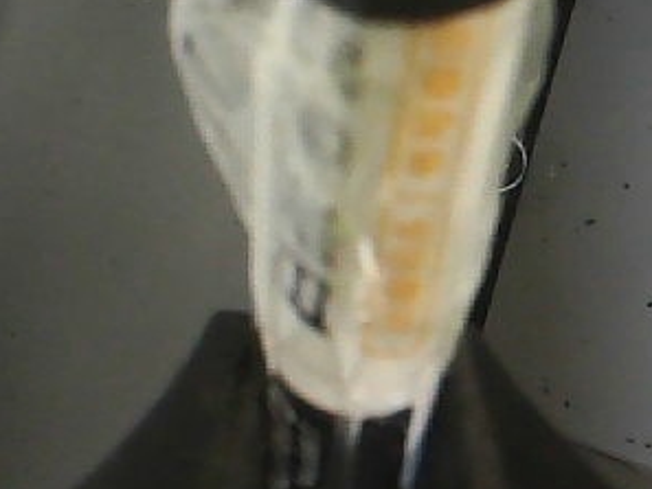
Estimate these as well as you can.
closer one (point (86, 323), point (587, 143)): point (587, 143)
point (86, 323) to point (249, 130) dist: 95.3 centimetres
greater camera distance (point (249, 130), point (53, 305)): point (53, 305)
spatial distance point (53, 305) to point (163, 349): 10.9 centimetres
